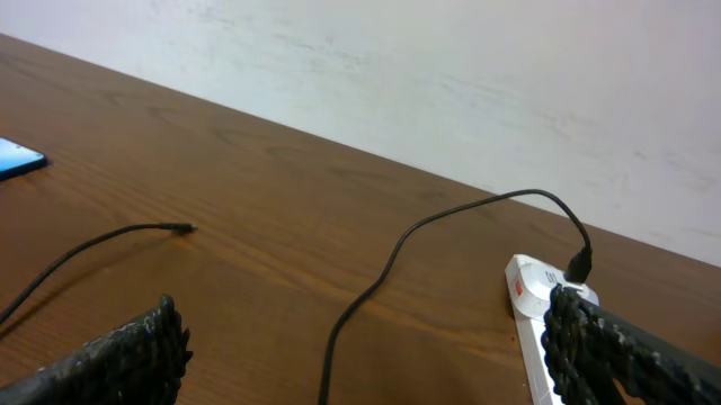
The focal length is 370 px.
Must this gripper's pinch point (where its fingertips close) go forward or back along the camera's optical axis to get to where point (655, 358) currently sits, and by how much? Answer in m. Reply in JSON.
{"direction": "back", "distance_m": 0.031}

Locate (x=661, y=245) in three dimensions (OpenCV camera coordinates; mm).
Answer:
(496, 74, 588)

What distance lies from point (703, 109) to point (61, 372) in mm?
691

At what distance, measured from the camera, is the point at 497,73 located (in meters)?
0.531

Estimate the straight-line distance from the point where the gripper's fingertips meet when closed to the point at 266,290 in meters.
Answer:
0.234

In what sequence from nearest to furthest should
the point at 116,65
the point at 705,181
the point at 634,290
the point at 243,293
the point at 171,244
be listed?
1. the point at 243,293
2. the point at 171,244
3. the point at 634,290
4. the point at 705,181
5. the point at 116,65

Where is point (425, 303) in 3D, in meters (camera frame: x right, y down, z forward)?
(0.064, 0.096, 0.341)

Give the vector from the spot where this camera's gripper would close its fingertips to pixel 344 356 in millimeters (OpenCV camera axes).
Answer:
(-10, 82, 180)

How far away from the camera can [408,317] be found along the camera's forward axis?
0.321m

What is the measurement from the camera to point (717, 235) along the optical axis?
0.560 m

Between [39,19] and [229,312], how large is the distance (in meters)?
0.728

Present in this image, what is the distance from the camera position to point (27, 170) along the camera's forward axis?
376mm

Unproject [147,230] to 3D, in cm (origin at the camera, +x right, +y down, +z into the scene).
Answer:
(-19.9, 2.8, 34.5)

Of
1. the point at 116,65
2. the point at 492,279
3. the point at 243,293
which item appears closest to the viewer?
the point at 243,293

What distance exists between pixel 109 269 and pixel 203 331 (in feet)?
0.332

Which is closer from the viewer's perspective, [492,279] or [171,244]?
[171,244]

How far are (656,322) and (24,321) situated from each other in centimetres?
56.5

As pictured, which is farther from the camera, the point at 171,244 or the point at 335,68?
the point at 335,68

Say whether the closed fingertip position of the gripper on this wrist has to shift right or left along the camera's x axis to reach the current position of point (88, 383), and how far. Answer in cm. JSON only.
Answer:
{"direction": "left", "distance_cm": 4.7}

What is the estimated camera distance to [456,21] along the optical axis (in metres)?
0.512

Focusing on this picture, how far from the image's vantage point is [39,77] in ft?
1.927

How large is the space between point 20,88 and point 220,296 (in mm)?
518

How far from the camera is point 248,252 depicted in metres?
0.348

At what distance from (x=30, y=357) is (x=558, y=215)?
621mm

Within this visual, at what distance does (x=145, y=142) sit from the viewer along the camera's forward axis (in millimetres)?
481

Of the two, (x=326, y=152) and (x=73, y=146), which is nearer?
(x=73, y=146)

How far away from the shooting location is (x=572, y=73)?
509 mm
